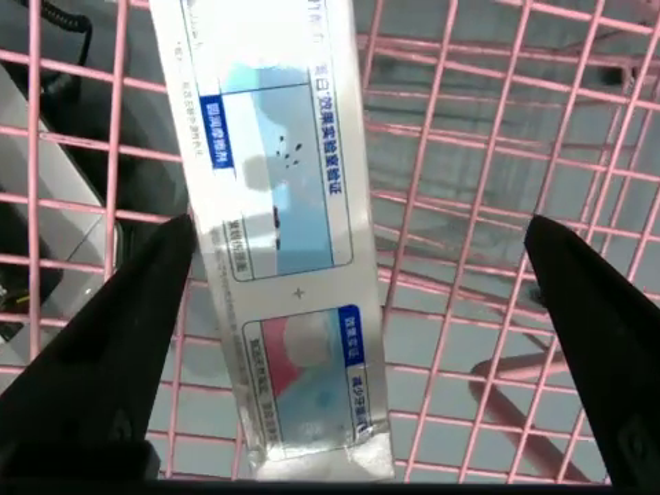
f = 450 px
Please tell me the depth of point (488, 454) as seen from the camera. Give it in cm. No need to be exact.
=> 88 cm
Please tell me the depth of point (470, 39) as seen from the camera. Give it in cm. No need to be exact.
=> 72 cm
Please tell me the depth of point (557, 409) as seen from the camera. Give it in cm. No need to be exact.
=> 85 cm
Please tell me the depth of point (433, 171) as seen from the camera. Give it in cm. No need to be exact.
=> 77 cm
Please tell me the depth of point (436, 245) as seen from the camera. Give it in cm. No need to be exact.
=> 78 cm
